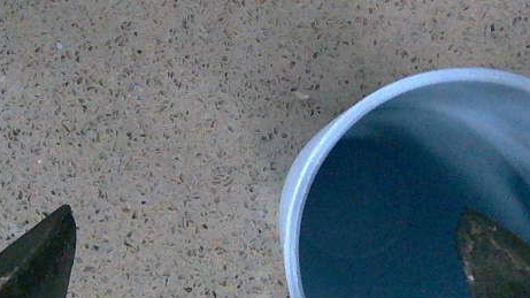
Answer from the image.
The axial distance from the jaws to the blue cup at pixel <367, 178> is 8.3 cm.
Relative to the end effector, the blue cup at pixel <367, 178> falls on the right.
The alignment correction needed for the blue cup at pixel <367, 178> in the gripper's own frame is 5.6 cm to the right and 4.9 cm down.
